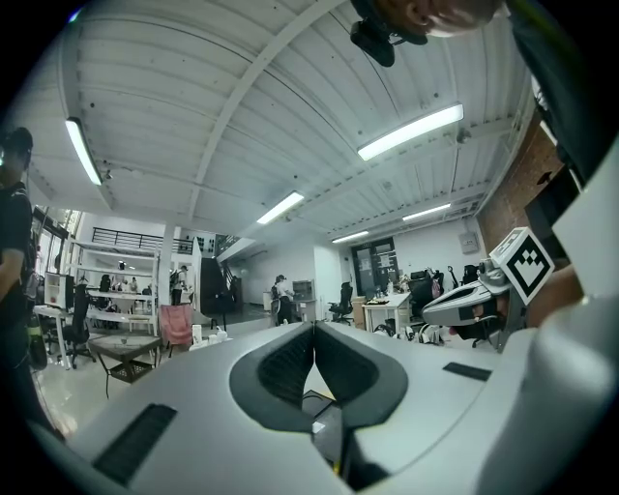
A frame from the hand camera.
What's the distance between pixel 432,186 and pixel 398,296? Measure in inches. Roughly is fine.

It comes to 97 inches.

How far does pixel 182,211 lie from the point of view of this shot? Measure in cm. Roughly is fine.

265 centimeters.

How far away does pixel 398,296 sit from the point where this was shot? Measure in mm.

The camera is 2612 millimeters from pixel 398,296.

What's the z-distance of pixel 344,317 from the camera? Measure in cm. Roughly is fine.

Somewhere near 411 centimeters.

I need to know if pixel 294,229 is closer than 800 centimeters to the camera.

Yep

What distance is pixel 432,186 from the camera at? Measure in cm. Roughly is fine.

It's about 250 centimeters away.

